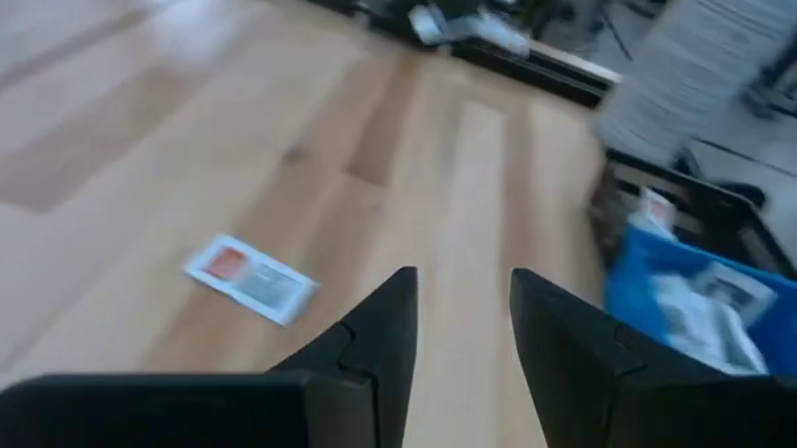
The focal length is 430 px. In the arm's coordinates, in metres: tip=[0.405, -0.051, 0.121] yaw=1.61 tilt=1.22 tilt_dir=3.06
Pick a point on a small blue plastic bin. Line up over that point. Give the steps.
Small blue plastic bin: pixel (796, 334)
Spot straight below the gripper: below the image
Gap right in the image ≈ 0.296 m
Gap up in the image ≈ 0.097 m
Image right, in the arm's axes = (cos(yaw), sin(yaw)) = (cos(1.61), sin(1.61)) = (-0.039, 0.999)
Image up, in the arm's axes = (-sin(yaw), cos(yaw)) = (-0.999, -0.039)
Move = gap right × image right + gap up × image up = 0.296 × (-0.039, 0.999) + 0.097 × (-0.999, -0.039) = (-0.108, 0.292) m
Target = tip + move = (0.405, -0.051) + (-0.108, 0.292) = (0.297, 0.241) m
Length of the move = √((-0.108)² + 0.292²) = 0.311 m
Lined up already (within 0.02 m)? 0.311 ≥ 0.02, so no
